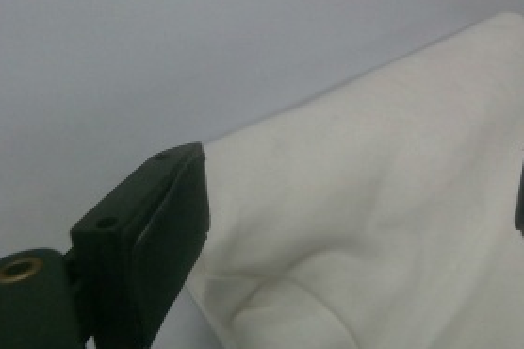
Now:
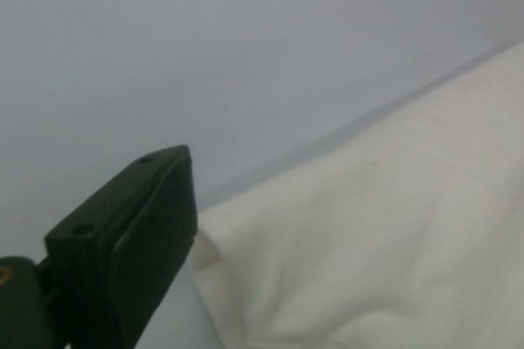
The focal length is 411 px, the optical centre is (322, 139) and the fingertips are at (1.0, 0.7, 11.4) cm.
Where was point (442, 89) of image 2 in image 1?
[409, 59]
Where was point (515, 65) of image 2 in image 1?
[483, 38]
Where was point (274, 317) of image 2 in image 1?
[232, 253]
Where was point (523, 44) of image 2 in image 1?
[491, 19]
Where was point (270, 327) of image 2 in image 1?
[228, 261]
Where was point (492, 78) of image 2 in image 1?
[459, 49]
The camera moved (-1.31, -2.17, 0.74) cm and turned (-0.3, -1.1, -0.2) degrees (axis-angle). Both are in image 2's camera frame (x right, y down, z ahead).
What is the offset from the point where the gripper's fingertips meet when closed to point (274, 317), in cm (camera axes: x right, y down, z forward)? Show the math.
In image 1: (232, 253)
Lens distortion: small
Corrected for the turn = (232, 253) rotated by (0.3, 1.1, 0.2) degrees = (240, 250)
Parallax in y = 250 − 317 = -67 px
Pixels from centre = 250 − 139 = 111 px
Depth = (focal length × move down − pixels from centre × move ahead) ÷ parallax = (411 × (-2.17) − 111 × 0.74) ÷ (-67) = (-891.87 − 82.14) ÷ (-67) = -974.01 ÷ (-67) = 14.5 cm
Right of the camera = (x − centre x) × depth ÷ focal length = (274 − 322) × 14.5 ÷ 411 = -1.7 cm
Down from the camera = (y − centre y) × depth ÷ focal length = (317 − 139) × 14.5 ÷ 411 = 6.3 cm
From the fingertips = (right, down, depth) − fingertips = (-1.7, 6.3, 14.5) − (1.0, 0.7, 11.4) = (-2.7, 5.6, 3.1) cm
Between the fingers? no
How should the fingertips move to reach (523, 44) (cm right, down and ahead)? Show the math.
In image 1: (491, 19)
Lens distortion: small
Corrected for the turn = (491, 19) rotated by (0.3, 1.1, 0.2) degrees = (501, 16)
Parallax in y = 16 − 44 = -28 px
Pixels from centre = 16 − 139 = -123 px
Depth = (focal length × move down − pixels from centre × move ahead) ÷ parallax = (411 × (-2.17) − (-123) × 0.74) ÷ (-28) = (-891.87 − (-91.02)) ÷ (-28) = -800.85 ÷ (-28) = 28.6 cm
Right of the camera = (x − centre x) × depth ÷ focal length = (523 − 322) × 28.6 ÷ 411 = 14.0 cm
Down from the camera = (y − centre y) × depth ÷ focal length = (44 − 139) × 28.6 ÷ 411 = -6.6 cm
From the fingertips = (right, down, depth) − fingertips = (14.0, -6.6, 28.6) − (1.0, 0.7, 11.4) = (13.0, -7.3, 17.2) cm
Between the fingers? no
